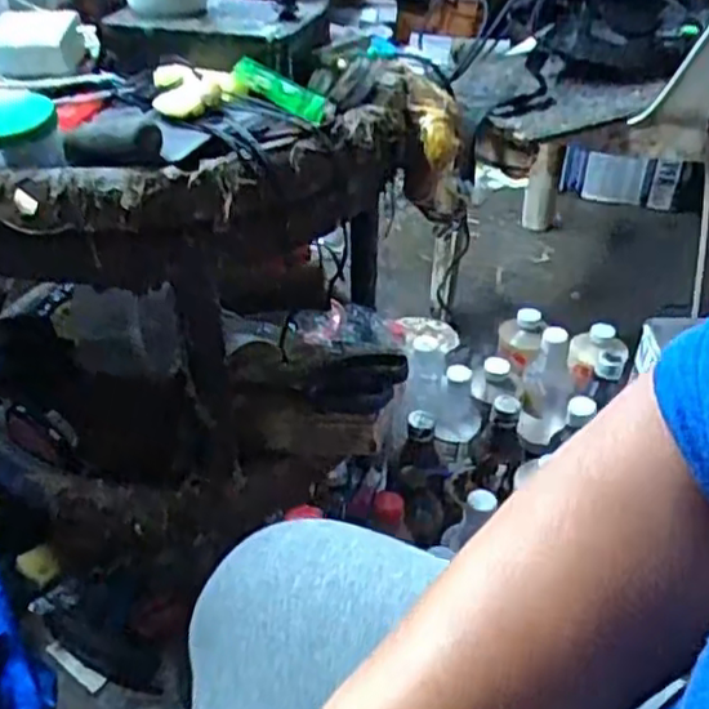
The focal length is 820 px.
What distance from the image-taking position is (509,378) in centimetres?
101.7

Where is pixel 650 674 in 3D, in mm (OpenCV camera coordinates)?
(99, 108, 275)

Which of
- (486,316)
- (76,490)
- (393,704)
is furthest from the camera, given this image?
(486,316)

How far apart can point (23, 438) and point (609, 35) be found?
82.1 centimetres

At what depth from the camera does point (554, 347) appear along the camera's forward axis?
1.00 meters

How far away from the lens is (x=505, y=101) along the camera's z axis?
1001mm

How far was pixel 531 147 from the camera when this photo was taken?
95.8cm

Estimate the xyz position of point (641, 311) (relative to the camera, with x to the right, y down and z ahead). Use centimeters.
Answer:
(51.3, -7.7, 147.8)

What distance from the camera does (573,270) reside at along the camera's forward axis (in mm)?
1468

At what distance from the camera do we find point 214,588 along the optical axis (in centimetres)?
48.3

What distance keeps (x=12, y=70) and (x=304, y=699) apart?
47.3 cm

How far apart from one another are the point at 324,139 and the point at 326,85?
90 millimetres

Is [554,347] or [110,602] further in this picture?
[554,347]

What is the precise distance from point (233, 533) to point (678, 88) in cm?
69.6

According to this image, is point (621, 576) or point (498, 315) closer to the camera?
point (621, 576)

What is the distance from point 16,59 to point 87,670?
1.958 feet

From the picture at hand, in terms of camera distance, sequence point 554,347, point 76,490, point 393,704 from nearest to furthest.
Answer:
point 393,704 < point 76,490 < point 554,347

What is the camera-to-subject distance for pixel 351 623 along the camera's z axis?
0.42 meters

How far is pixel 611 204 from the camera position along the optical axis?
1628 mm

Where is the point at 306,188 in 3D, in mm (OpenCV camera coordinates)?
(-31, -107, 537)

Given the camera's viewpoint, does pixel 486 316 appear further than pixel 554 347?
Yes

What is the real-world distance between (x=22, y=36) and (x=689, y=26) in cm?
78.7

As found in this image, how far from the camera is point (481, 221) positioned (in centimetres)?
155.6
